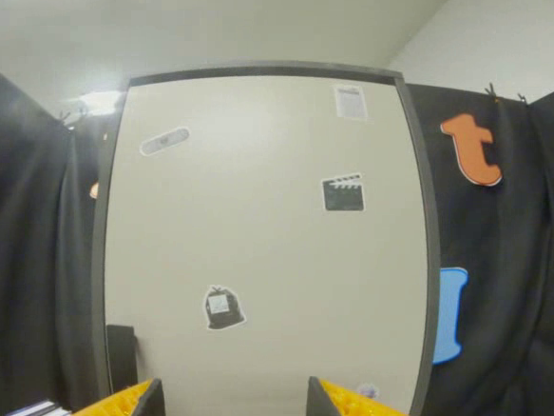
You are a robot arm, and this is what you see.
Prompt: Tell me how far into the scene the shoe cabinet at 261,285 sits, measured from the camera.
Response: I'd estimate 29.0 centimetres.

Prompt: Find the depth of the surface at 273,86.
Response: The camera is 35.6 centimetres from the surface at 273,86.

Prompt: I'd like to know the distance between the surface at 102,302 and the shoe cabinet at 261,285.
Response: Around 17.2 centimetres, point to point.

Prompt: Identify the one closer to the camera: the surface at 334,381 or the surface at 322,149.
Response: I'd say the surface at 334,381.

